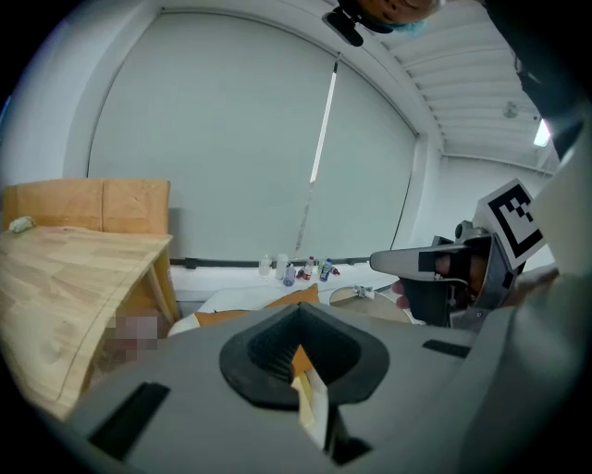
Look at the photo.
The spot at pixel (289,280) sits 1010 millimetres from the camera.
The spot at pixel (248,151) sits 807 millimetres from the camera.
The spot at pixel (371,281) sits 1459 millimetres from the camera.
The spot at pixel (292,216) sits 1101 millimetres from the camera.
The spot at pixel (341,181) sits 1201 millimetres from the camera.
